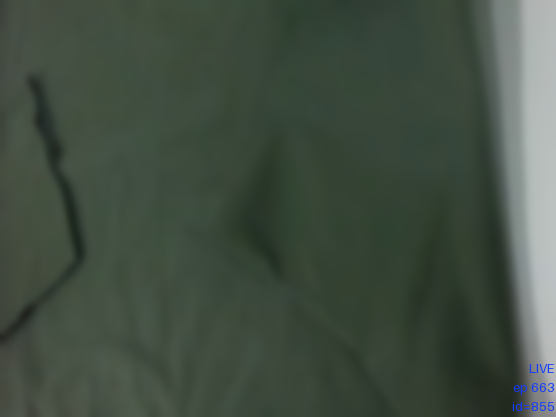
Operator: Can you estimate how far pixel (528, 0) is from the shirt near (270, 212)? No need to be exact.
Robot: 140 mm
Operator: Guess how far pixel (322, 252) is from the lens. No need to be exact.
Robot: 282 mm
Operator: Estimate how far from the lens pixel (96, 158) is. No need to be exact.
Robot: 437 mm
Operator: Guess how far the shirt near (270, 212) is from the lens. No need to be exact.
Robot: 309 mm
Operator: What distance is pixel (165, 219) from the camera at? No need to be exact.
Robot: 369 mm
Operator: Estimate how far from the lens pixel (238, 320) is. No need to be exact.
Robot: 311 mm
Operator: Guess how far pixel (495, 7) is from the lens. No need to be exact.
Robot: 249 mm
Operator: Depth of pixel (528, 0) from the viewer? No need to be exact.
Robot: 241 mm
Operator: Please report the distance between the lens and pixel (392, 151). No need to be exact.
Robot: 266 mm
